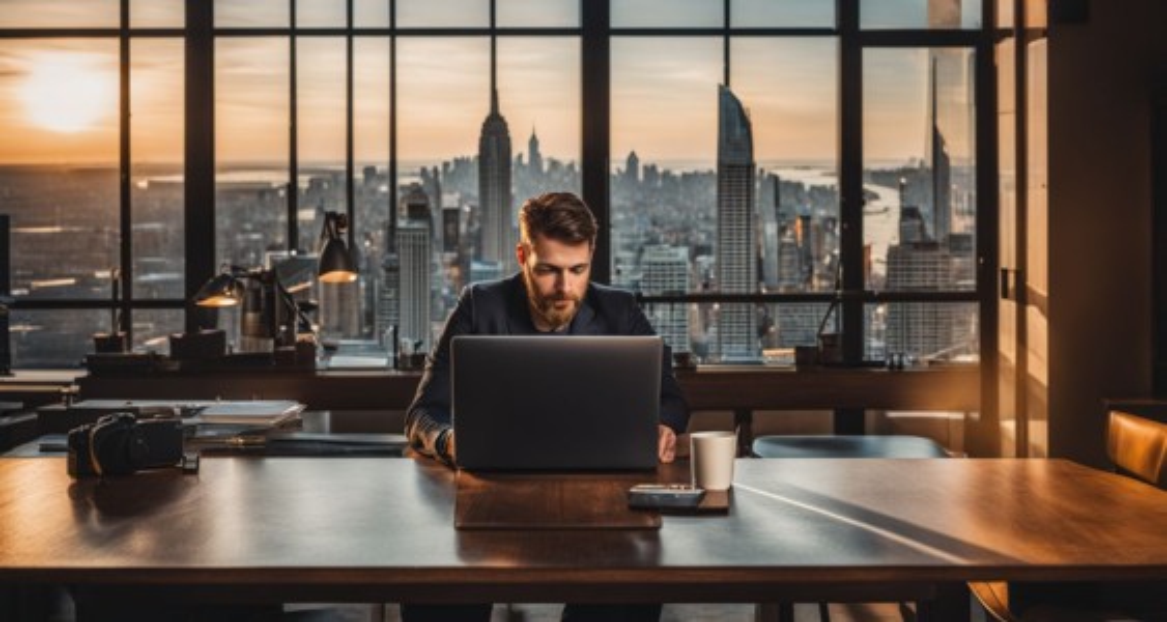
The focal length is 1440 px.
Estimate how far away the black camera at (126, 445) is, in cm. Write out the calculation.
Endpoints: (67, 447), (185, 440)
Actual size ≈ 27.9 cm
Size in the image = √((185 - 67)² + (447 - 440)²) = 118 px
Depth = focal length · actual size / size in the image = 1440 · 27.9 / 118 = 340.5 cm
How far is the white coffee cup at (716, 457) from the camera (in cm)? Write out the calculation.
Endpoints: (714, 431), (714, 491)
Actual size ≈ 13.2 cm
Size in the image = 491 - 431 = 60 px
Depth = focal length · actual size / size in the image = 1440 · 13.2 / 60 = 316.8 cm
